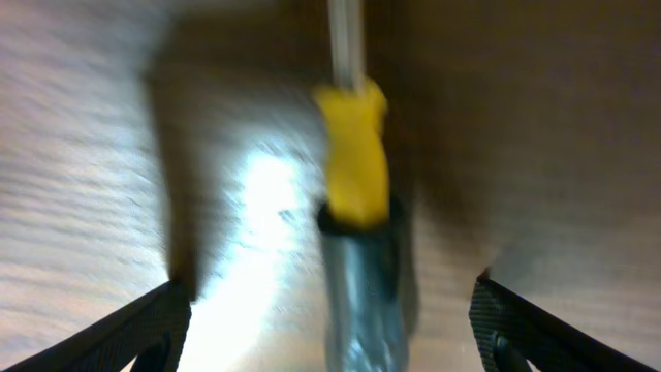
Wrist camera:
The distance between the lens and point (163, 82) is 6 cm.
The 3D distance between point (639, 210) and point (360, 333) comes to 7 cm.
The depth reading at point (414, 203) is 8 cm.
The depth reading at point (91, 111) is 7 cm.
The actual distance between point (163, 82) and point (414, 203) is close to 6 cm.
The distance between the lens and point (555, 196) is 8 cm.
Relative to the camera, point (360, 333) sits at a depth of 8 cm.
